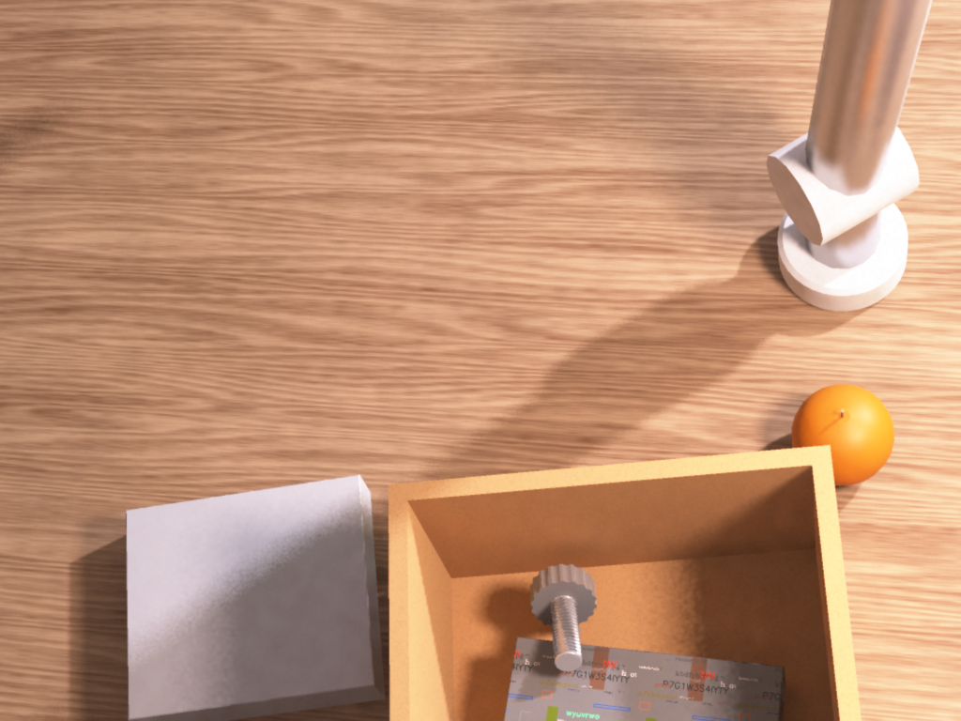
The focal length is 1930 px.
Give the depth of the spot at 231,593 relative to the camera. Measure in centimetres. Answer: around 146 centimeters
hey which is further back, the spot at 321,102 or the box at pixel 252,604 Answer: the spot at 321,102
What depth would a depth sensor at the camera report for the bolt at pixel 564,609 (centimetres)? Answer: around 138 centimeters
Range to the spot at 605,706 (centimetres)? Answer: around 136 centimeters
Please determine how far apart the bolt at pixel 564,609 and the box at pixel 252,604 are. Measure in centimetres. Answer: around 24 centimeters
From this vantage point, how far off is the spot at 834,398 (centimetres)? Answer: around 141 centimeters
